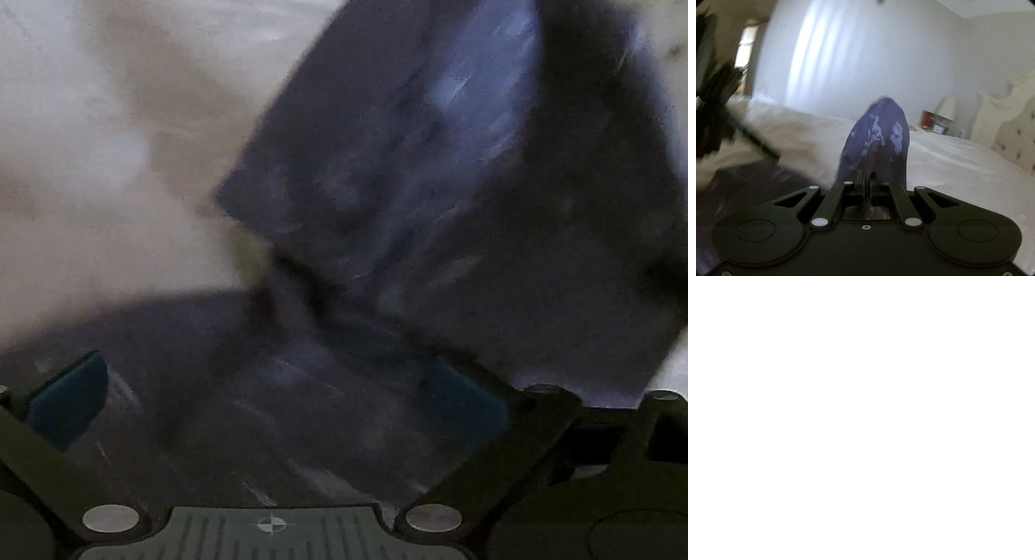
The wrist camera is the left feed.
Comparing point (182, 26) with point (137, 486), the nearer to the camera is point (137, 486).
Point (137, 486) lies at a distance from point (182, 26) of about 417 millimeters.
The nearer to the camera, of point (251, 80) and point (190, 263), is point (190, 263).
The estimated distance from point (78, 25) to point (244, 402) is 330 millimeters.
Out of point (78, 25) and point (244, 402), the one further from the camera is point (78, 25).
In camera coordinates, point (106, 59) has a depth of 357 millimeters.
